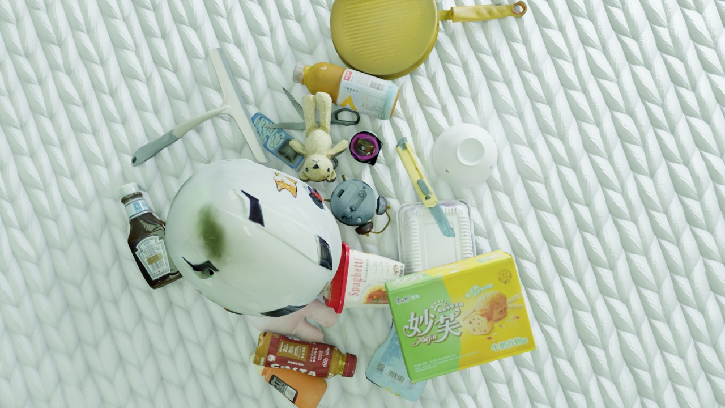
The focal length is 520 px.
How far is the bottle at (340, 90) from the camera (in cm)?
92.5
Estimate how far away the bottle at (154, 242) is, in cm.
95.0
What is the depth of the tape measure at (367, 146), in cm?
93.7
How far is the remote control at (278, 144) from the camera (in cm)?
95.1
